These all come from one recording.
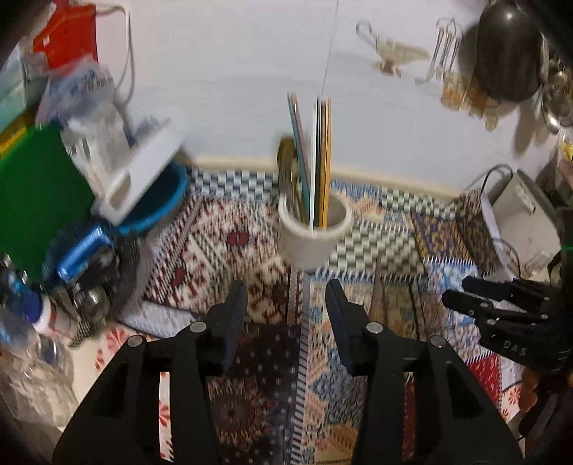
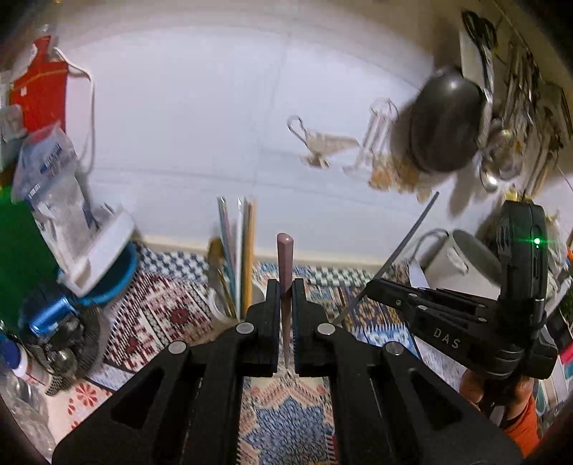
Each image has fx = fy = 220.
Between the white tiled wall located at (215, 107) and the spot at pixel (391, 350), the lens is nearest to the spot at pixel (391, 350).
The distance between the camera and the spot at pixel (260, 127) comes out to 32.4 centimetres.
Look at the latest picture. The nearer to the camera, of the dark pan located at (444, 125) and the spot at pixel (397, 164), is the dark pan located at (444, 125).
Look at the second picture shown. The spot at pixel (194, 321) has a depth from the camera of 34.5 centimetres.
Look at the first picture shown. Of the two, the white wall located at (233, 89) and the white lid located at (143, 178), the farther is the white wall.
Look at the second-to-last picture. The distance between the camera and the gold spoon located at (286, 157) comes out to 26.2 centimetres.
